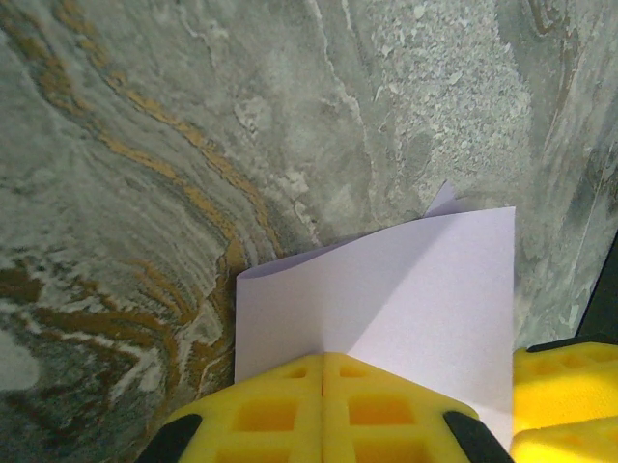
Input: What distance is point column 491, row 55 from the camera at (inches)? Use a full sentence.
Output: Point column 491, row 55 is at a depth of 4 in.
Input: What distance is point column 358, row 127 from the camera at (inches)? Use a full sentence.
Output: Point column 358, row 127 is at a depth of 3 in.
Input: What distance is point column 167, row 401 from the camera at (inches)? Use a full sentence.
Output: Point column 167, row 401 is at a depth of 3 in.
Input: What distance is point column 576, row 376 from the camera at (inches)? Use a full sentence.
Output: Point column 576, row 376 is at a depth of 5 in.
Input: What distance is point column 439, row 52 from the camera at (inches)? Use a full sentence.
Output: Point column 439, row 52 is at a depth of 4 in.
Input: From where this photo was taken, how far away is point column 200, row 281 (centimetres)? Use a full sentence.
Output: Seen from the camera, point column 200, row 281 lies at a depth of 6 cm.
